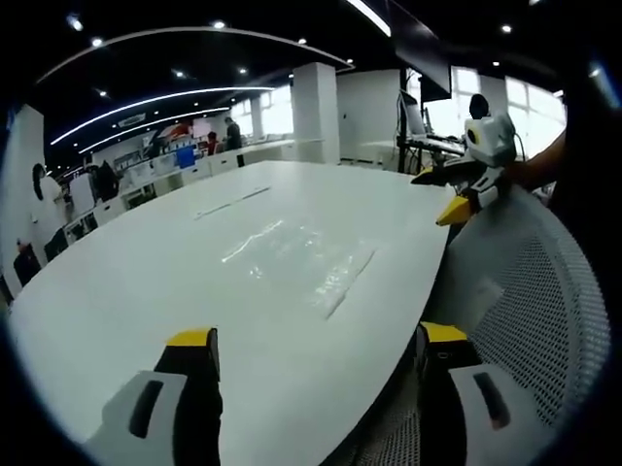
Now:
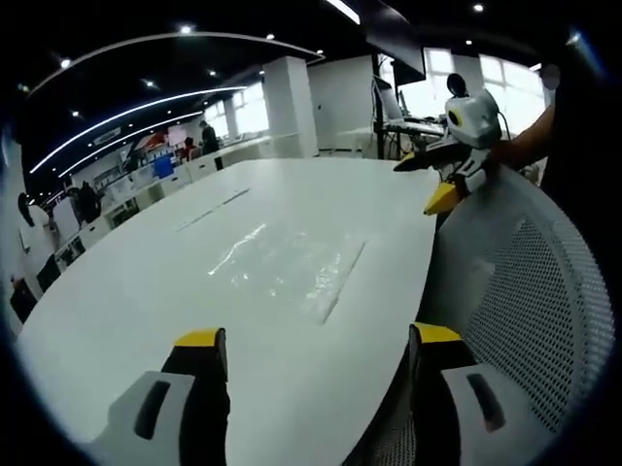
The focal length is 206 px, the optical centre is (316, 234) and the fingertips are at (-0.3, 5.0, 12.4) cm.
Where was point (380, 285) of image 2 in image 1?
[387, 288]
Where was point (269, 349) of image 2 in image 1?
[272, 340]
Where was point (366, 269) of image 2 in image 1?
[376, 274]
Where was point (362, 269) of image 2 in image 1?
[372, 273]
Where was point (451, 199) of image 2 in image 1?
[464, 212]
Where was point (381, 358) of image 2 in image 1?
[383, 363]
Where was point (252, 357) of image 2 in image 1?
[254, 348]
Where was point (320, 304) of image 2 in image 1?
[327, 300]
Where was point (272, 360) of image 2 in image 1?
[274, 352]
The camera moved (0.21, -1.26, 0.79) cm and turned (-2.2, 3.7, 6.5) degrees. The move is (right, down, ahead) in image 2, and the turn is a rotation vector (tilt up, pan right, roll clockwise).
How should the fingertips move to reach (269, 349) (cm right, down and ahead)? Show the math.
Match in image 1: (272, 340)
Lens distortion: too large to triangulate
Estimated depth ≈ 19.7 cm
Right of the camera ≈ -5.1 cm
Down from the camera ≈ 12.6 cm
From the fingertips = (right, down, depth) − fingertips = (-5.1, 12.6, 19.7) − (-0.3, 5.0, 12.4) = (-4.8, 7.6, 7.3) cm
Would closing now pinch that exact spot? no
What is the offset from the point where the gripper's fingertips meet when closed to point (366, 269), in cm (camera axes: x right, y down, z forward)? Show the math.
Match in image 1: (376, 274)
Lens distortion: small
Corrected for the turn = (376, 274) rotated by (2.2, -3.7, -6.5) degrees = (365, 259)
Shift in y = 259 − 269 = -10 px
Pixels from centre = 259 − 234 = 25 px
Depth = (focal length × move down − pixels from centre × move ahead) / shift = (206 × (-1.26) − 25 × 0.79) / (-10) = (-259.56 − 19.75) / (-10) = -279.31 / (-10) = 27.9 cm
Right of the camera ≈ 7.1 cm
Down from the camera ≈ 4.9 cm
From the fingertips = (right, down, depth) − fingertips = (7.1, 4.9, 27.9) − (-0.3, 5.0, 12.4) = (7.4, -0.1, 15.5) cm
Would closing now pinch that exact spot? no
